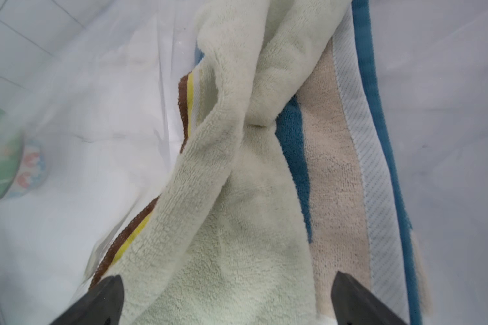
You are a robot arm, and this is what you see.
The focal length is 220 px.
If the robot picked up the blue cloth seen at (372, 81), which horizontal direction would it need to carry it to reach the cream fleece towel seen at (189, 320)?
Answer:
Left
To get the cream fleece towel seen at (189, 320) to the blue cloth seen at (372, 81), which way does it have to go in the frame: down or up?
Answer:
Up
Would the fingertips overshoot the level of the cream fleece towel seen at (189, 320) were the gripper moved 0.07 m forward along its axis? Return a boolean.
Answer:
True
